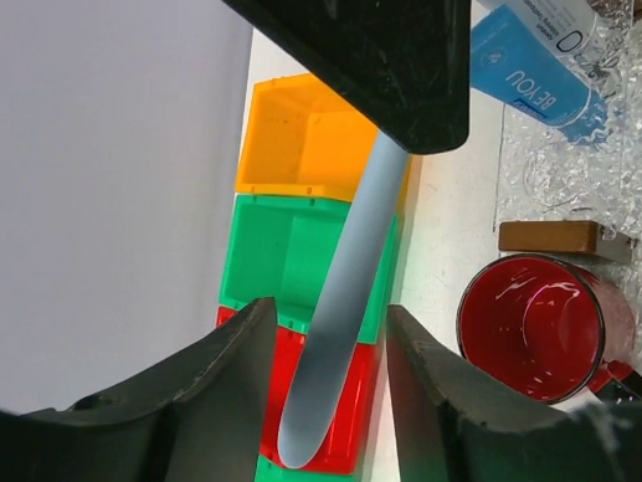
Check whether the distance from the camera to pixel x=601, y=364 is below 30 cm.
yep
